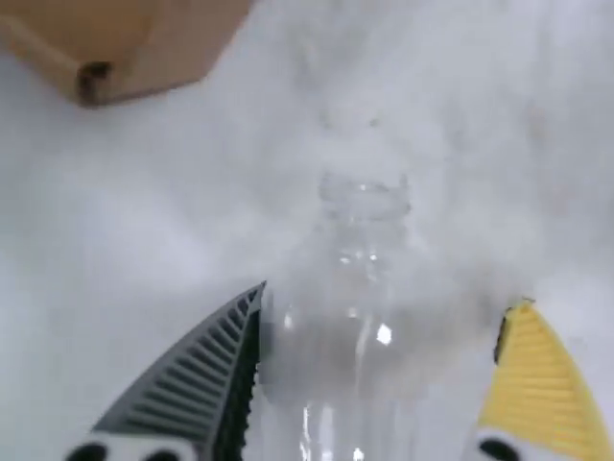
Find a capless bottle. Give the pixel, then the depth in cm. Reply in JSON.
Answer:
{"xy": [360, 279], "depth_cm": 12.2}

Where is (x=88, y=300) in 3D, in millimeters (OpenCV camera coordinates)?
(-69, 22, 137)

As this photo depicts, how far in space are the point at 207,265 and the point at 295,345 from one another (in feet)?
0.116

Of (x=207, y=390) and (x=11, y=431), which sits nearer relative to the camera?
(x=207, y=390)

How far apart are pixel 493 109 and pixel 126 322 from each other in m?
0.124

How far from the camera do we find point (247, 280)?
0.131 metres

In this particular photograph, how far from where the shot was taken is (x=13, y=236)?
0.132m

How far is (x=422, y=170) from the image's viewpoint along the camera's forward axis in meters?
0.116

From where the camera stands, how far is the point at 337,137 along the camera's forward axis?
0.116 m

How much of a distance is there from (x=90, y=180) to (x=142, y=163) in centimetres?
1.7

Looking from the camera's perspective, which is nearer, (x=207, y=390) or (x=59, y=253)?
(x=207, y=390)

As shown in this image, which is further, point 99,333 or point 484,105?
point 99,333

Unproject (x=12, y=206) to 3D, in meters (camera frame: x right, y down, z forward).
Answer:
(-0.088, -0.007, 0.129)

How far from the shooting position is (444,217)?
120 millimetres

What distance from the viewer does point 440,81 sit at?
0.359 ft

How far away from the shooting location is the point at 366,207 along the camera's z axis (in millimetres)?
121

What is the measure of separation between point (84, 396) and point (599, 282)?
6.54 inches

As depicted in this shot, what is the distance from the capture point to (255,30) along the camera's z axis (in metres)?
0.109
